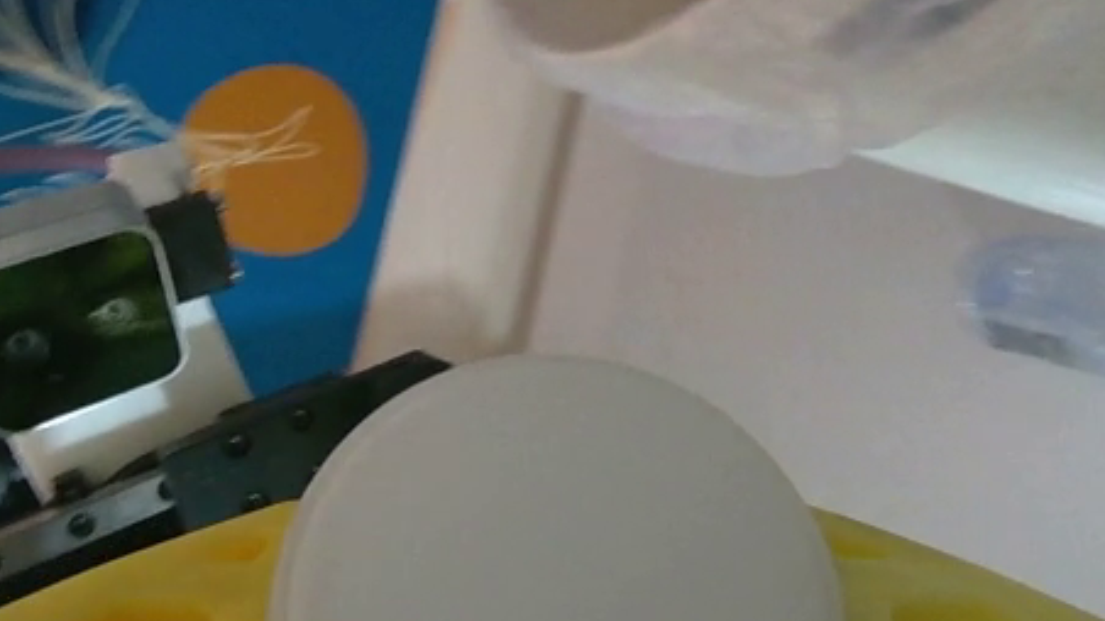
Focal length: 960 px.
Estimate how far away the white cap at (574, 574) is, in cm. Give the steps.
Actual size ≈ 3.6 cm
Endpoints: (275, 574), (837, 574)
Size in the image = 837 - 275 = 562 px
Distance = focal length × actual size / size in the image = 960 × 3.6 / 562 = 6.1 cm
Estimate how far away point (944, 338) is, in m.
0.48
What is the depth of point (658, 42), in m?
0.22
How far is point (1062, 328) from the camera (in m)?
0.38
